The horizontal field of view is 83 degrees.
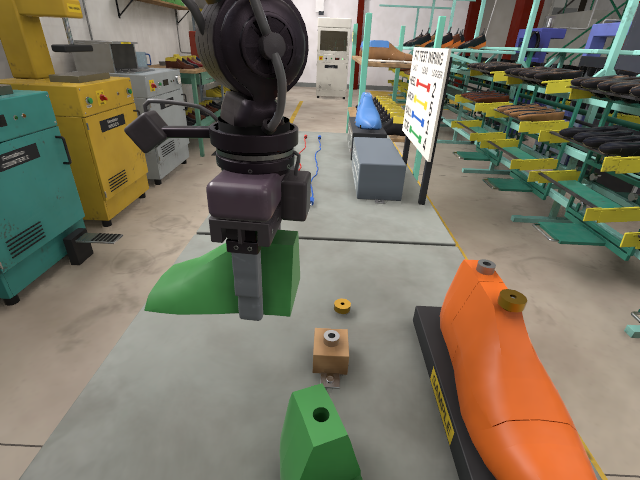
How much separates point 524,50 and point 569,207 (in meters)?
1.915

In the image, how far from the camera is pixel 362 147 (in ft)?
3.500

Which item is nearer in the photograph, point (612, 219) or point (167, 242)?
point (612, 219)

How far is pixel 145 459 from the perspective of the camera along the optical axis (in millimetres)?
356

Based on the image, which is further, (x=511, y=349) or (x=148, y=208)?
(x=148, y=208)

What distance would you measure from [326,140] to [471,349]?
50.88 inches

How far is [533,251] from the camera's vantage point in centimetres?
241.3

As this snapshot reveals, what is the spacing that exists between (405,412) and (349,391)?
6.7 cm

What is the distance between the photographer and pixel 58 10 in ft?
6.768

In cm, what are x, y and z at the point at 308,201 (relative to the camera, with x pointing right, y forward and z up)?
(-1.0, 31.3, 3.3)

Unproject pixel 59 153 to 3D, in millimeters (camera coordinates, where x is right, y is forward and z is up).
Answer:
(-1390, 1933, 462)

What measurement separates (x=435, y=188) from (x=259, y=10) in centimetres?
341.7

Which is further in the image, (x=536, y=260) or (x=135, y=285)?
(x=536, y=260)

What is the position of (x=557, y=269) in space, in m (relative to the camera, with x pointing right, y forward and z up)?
(1.458, 2.223, -0.181)

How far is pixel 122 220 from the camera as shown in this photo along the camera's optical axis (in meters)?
2.585

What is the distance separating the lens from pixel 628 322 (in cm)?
180.6

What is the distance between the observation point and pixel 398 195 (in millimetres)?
964

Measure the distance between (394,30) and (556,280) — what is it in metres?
10.017

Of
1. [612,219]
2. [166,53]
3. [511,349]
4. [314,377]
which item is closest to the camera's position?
[511,349]

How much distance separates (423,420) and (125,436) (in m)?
0.318

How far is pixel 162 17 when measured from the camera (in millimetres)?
4373

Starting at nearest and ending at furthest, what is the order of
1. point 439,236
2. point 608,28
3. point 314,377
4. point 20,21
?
point 314,377, point 439,236, point 20,21, point 608,28

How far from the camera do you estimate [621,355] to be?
160.5 cm
